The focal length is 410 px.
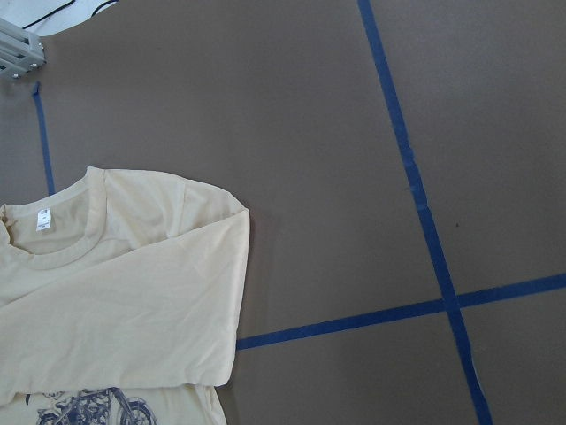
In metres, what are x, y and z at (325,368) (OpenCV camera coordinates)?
(0.036, 0.135, 0.350)

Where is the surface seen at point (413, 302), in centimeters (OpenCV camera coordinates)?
(10.4, 7.3, 32.8)

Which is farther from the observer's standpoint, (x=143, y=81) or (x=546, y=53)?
(x=143, y=81)

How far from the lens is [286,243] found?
374mm

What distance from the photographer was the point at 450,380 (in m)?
0.314

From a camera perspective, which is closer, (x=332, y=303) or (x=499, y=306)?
(x=499, y=306)

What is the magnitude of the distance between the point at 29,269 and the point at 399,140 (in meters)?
0.446

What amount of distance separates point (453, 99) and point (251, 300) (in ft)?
0.810

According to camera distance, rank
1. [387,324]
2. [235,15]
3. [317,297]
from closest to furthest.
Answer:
[387,324]
[317,297]
[235,15]

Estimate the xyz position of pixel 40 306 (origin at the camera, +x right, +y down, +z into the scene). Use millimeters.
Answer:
(-282, 111, 472)

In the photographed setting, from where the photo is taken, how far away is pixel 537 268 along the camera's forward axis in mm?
299

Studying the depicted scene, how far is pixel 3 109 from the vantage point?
0.534m

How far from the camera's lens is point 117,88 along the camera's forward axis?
1.522 ft

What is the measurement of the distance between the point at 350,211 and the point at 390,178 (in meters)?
0.043

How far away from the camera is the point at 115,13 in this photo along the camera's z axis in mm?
473

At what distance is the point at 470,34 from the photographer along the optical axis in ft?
1.079

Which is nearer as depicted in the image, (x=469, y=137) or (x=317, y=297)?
(x=469, y=137)

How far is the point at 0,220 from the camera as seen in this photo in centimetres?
50.4

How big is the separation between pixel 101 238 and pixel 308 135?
0.256 m

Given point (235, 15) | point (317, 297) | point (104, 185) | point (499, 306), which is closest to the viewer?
point (499, 306)

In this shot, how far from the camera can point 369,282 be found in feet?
1.125

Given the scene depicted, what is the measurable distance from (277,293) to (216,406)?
0.397 feet

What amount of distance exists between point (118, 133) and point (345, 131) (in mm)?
260
